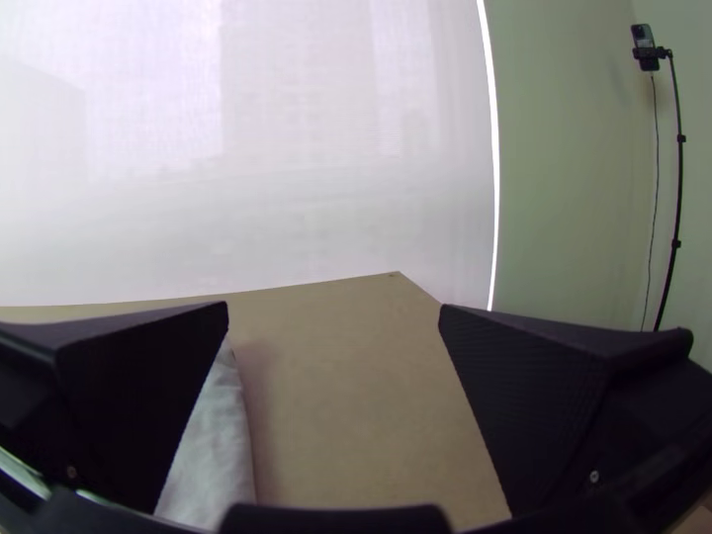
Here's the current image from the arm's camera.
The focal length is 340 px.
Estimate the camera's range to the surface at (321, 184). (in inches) 22.6 inches
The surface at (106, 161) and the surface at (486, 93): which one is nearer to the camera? the surface at (106, 161)
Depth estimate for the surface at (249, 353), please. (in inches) 14.5 inches
